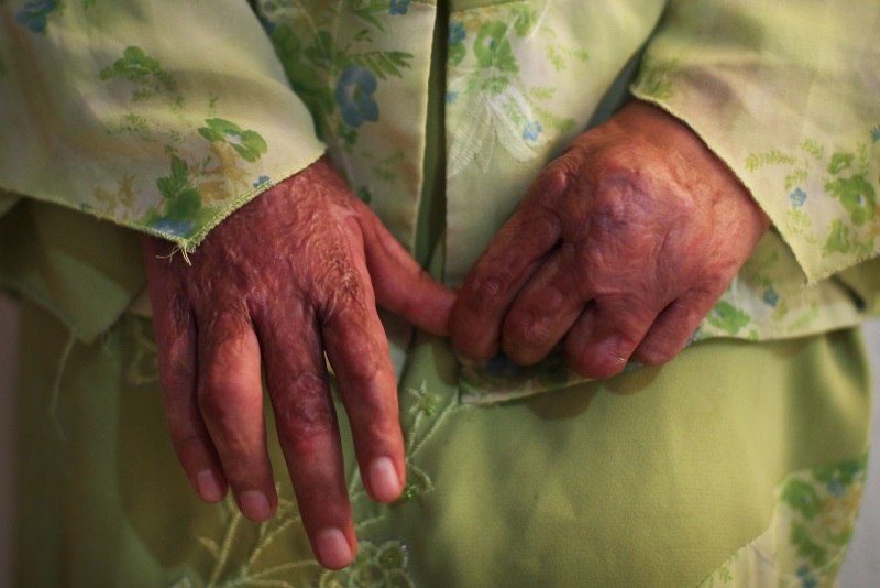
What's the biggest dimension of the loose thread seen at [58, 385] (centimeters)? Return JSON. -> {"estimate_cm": 4.6}
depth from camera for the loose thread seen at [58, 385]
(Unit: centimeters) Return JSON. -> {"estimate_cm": 55.1}
